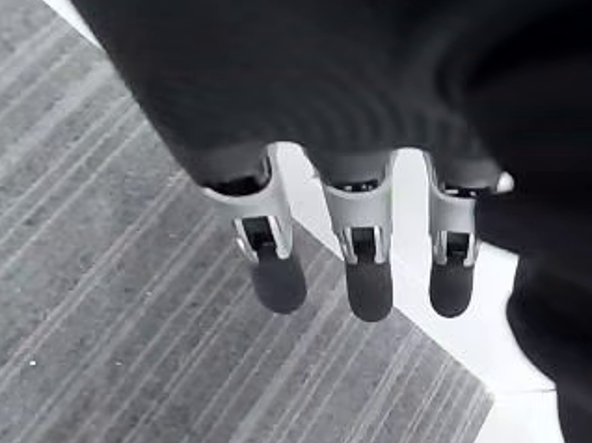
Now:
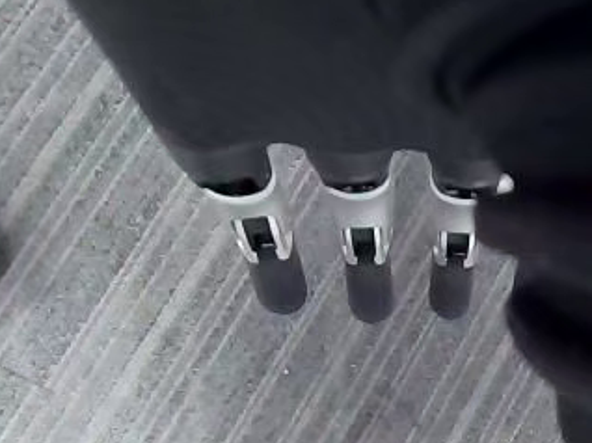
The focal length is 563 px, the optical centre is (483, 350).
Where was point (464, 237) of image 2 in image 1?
on the gripper
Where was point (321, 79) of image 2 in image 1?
on the gripper
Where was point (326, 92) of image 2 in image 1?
on the gripper
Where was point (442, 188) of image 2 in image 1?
on the gripper
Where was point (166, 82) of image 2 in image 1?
on the gripper
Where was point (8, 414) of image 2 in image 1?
out of view
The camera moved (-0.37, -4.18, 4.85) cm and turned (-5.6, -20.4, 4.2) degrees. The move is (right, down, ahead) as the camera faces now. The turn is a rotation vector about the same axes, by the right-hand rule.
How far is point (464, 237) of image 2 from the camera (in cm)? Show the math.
Match in image 1: it moves with the camera, so can't triangulate
Depth: about 16.7 cm
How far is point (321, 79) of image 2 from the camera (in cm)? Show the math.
Match in image 1: it moves with the camera, so can't triangulate
Depth: about 6.1 cm
